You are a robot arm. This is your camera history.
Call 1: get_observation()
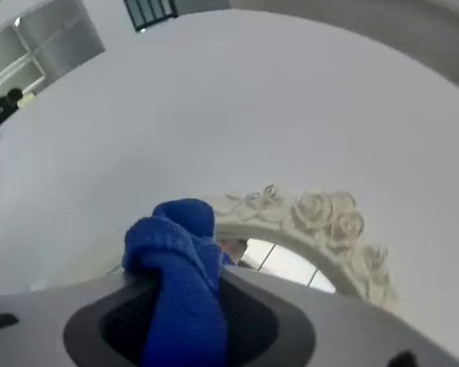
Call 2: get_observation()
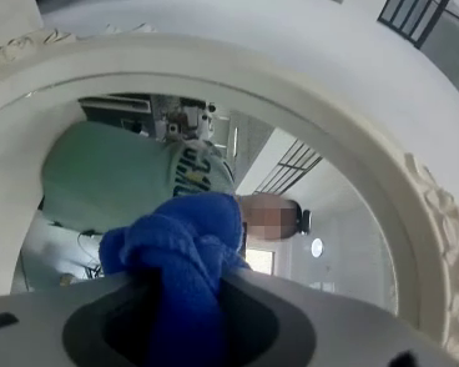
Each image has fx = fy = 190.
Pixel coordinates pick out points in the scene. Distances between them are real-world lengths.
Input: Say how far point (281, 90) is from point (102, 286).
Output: 21.9 cm
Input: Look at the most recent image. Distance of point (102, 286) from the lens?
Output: 6.5 cm
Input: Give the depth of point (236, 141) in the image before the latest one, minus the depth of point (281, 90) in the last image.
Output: 22.6 cm
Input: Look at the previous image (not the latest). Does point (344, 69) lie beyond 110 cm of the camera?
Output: no
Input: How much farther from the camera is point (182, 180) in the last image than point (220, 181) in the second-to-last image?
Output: 25.5 cm
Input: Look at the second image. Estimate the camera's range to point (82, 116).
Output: 58.2 cm
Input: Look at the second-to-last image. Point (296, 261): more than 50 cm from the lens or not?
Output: no
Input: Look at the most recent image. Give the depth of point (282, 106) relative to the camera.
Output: 20.4 cm
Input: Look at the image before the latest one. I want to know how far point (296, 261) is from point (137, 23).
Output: 304.8 cm
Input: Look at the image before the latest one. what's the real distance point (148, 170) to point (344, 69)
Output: 72.5 cm
